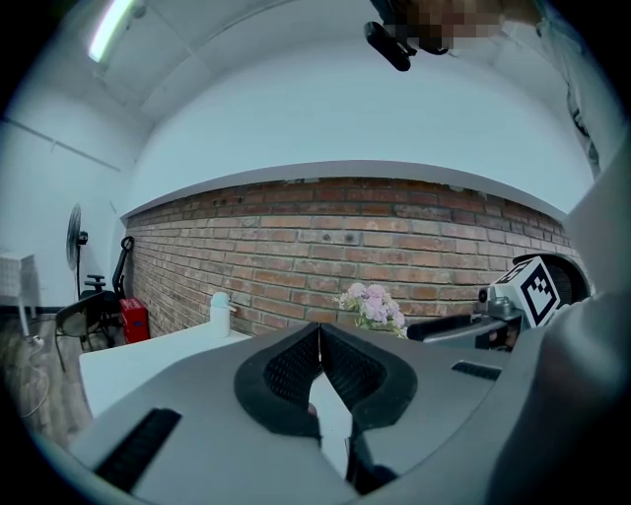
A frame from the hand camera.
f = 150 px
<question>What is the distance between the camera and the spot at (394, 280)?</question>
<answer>around 47.8 centimetres</answer>
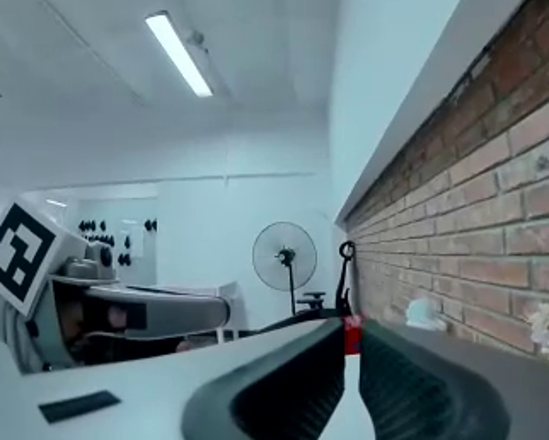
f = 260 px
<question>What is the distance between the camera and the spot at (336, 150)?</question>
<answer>around 224.7 centimetres</answer>
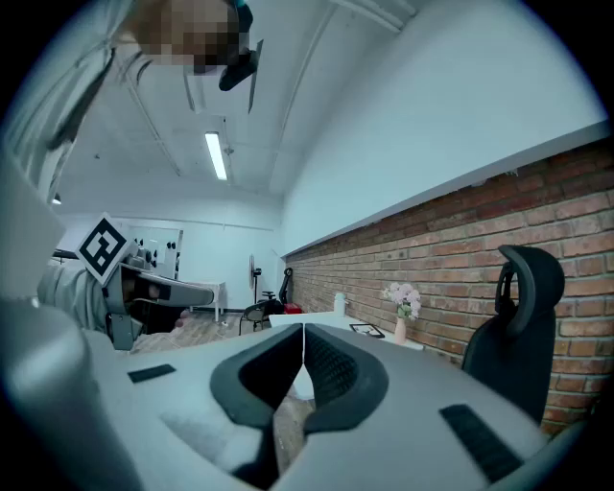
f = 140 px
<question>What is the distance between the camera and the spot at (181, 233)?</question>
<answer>around 281.2 centimetres</answer>
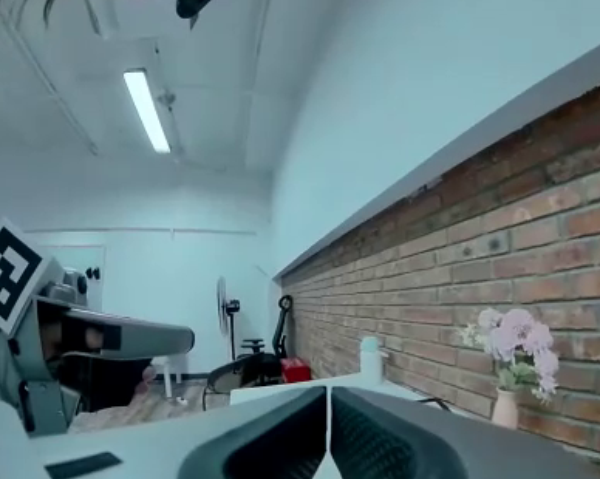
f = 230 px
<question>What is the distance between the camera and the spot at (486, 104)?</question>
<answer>around 34.6 centimetres</answer>
